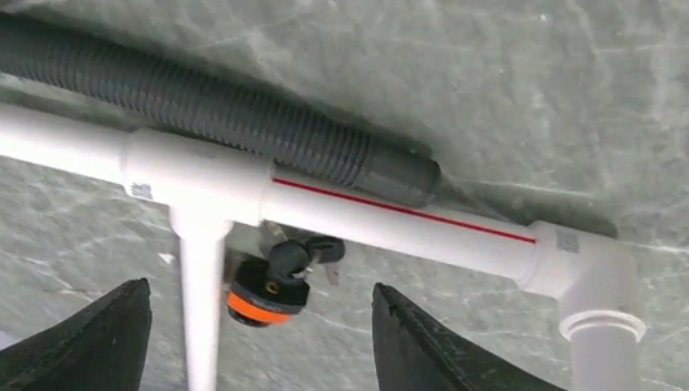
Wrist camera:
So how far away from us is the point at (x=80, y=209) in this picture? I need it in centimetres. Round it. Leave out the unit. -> 33
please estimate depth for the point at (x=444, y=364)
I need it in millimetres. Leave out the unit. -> 91
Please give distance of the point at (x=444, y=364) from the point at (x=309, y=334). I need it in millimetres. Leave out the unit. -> 329
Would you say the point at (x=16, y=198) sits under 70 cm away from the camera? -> Yep
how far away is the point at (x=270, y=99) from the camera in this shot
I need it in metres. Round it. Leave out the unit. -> 0.24
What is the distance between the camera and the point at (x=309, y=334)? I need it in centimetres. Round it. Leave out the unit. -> 41
